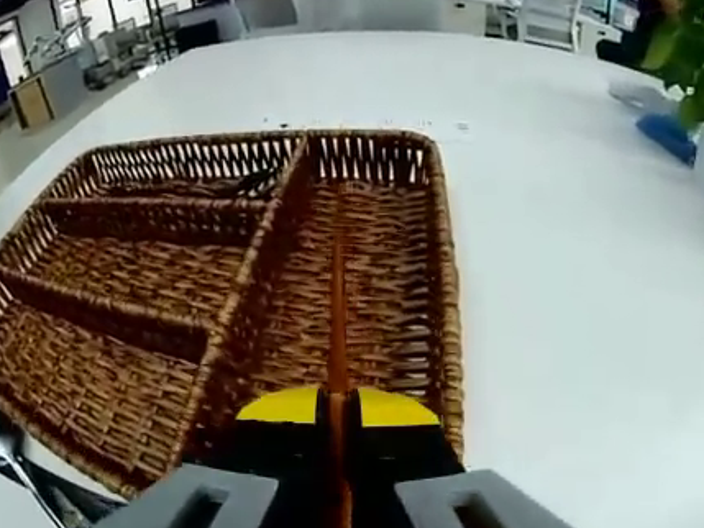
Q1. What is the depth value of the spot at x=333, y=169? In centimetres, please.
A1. 27.1 cm

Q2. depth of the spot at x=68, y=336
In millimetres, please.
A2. 180 mm

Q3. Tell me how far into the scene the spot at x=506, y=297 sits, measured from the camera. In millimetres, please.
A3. 210 mm

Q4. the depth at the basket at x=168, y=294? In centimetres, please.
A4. 20.7 cm

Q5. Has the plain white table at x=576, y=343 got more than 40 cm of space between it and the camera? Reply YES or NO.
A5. NO

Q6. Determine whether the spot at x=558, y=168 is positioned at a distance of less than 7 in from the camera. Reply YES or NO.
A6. NO

